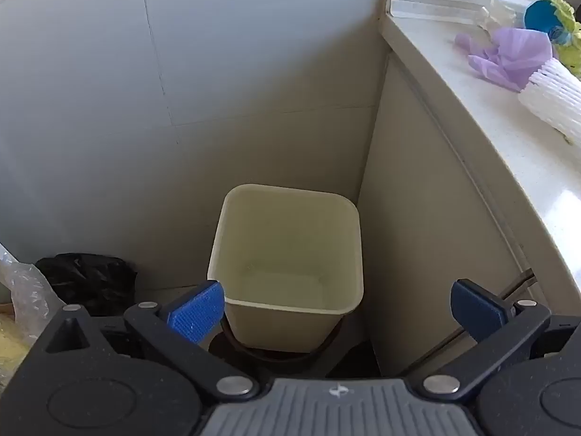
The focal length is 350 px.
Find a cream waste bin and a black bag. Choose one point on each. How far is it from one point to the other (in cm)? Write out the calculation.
Cream waste bin: pixel (288, 258), depth ~ 67.2 cm
Black bag: pixel (85, 279), depth ~ 68.3 cm
Offset in the image plane ~ 54.3 cm
Depth offset = 68.3 - 67.2 = 1.1 cm
Straight-line distance = sqrt(offset in the image plane**2 + depth offset**2) = sqrt(54.3**2 + 1.1**2) = 54.3 cm
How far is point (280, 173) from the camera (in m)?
0.647
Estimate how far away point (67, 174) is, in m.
0.484
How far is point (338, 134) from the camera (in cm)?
60.7
